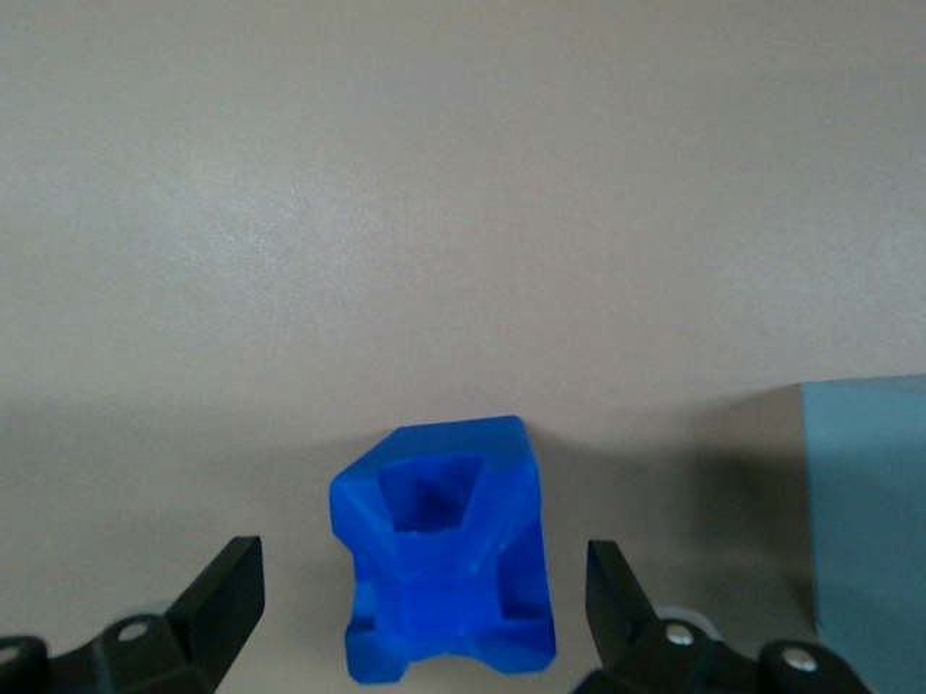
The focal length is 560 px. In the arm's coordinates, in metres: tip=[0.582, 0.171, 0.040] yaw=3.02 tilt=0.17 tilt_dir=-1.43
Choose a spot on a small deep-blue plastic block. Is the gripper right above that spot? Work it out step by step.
Small deep-blue plastic block: pixel (442, 566)
Spot straight below the gripper: (434, 539)
Offset right in the picture ≈ 0.007 m
Offset up in the picture ≈ 0.009 m, ignoring height (the point only appears below the landing spot because of the viewpoint)
Picture right, in the arm's axes = (cos(yaw), sin(yaw)) = (cos(3.02), sin(3.02)) = (-0.993, 0.121)
Picture up, in the arm's axes = (-sin(yaw), cos(yaw)) = (-0.121, -0.993)
Move = offset right × picture right + offset up × picture up = 0.007 × (-0.993, 0.121) + 0.009 × (-0.121, -0.993) = (-0.008, -0.008) m
New position = tip + move = (0.582, 0.171) + (-0.008, -0.008) = (0.574, 0.163) m
Length of the move = √((-0.008)² + (-0.008)²) = 0.011 m
Lined up (within 0.02 m)? 0.011 < 0.02, so yes
